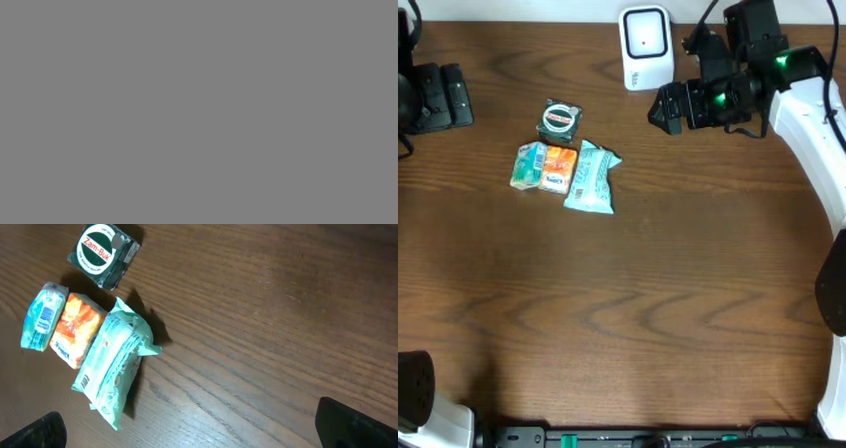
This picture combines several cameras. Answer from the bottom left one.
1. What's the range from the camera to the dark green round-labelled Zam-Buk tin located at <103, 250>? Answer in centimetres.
26.2
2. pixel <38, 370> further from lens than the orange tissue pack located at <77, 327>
Yes.
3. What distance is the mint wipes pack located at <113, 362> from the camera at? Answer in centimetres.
24.1
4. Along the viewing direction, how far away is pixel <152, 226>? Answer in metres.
0.266
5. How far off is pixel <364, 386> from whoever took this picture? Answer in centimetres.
20.0
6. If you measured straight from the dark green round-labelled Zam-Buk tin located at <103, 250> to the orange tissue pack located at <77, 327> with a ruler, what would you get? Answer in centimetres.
9.0
